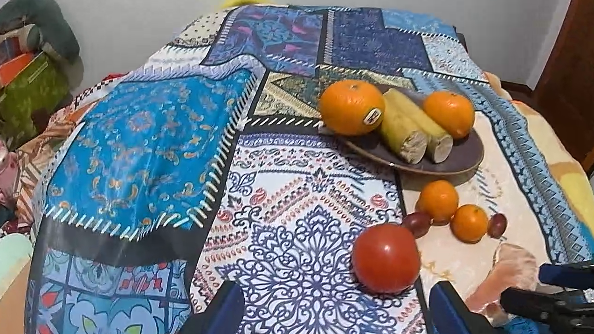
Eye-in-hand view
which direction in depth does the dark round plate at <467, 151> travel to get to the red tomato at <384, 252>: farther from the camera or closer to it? closer
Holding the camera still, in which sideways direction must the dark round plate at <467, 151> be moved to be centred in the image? left
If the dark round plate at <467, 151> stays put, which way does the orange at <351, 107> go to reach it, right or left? right
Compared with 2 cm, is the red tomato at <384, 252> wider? yes
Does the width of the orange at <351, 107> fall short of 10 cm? yes
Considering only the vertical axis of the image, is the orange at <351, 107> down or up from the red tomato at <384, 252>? up
